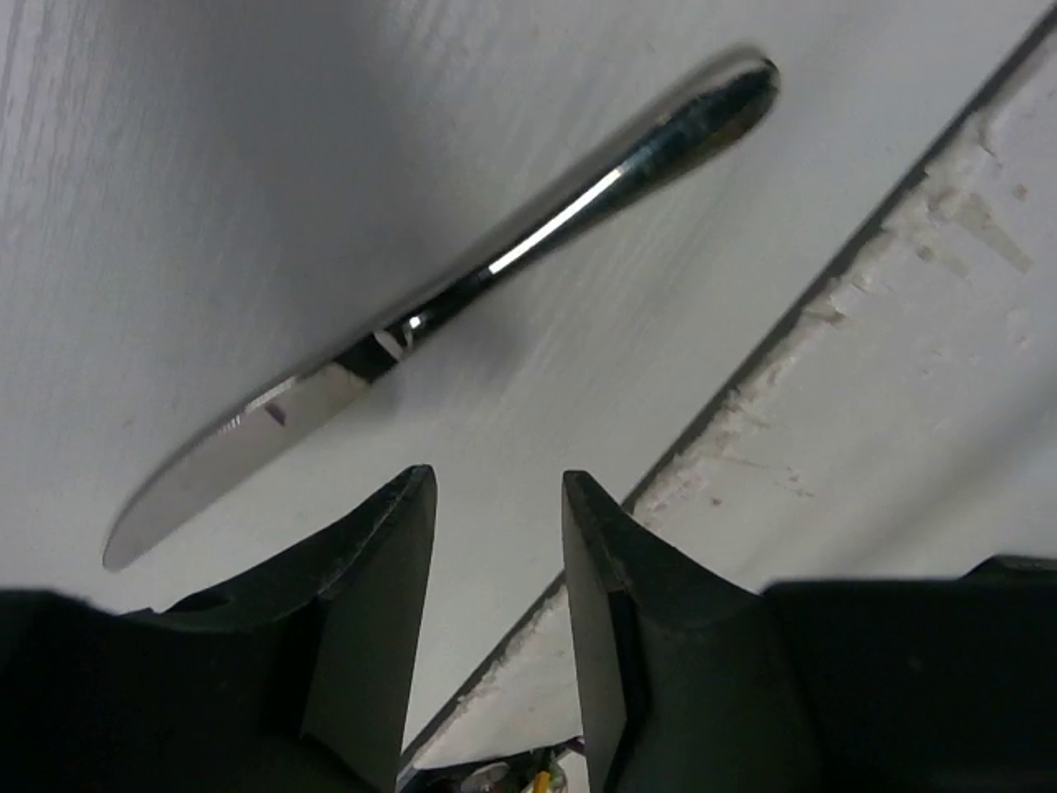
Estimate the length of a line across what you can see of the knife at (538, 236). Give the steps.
True size ~ 18.6 cm
Edge pixels: (104, 550), (774, 67)
Size in the image = sqrt((774 - 104)**2 + (550 - 67)**2) = 826 px
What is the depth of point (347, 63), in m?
0.10
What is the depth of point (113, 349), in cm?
12.2
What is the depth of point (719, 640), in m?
0.04
